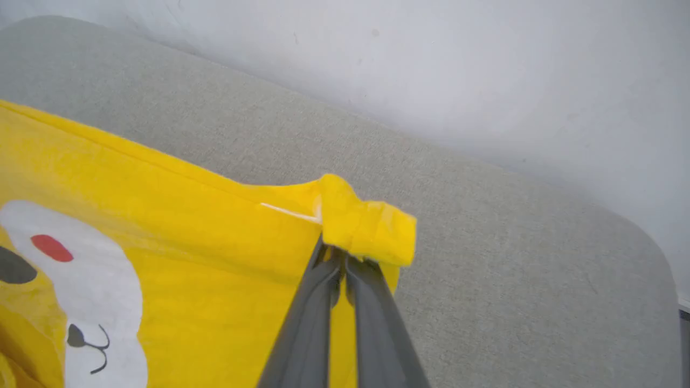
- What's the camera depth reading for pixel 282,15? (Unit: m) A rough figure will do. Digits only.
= 0.36
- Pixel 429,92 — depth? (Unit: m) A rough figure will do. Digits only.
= 0.36
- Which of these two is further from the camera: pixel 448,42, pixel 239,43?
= pixel 239,43
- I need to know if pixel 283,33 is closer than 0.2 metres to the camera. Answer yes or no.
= No
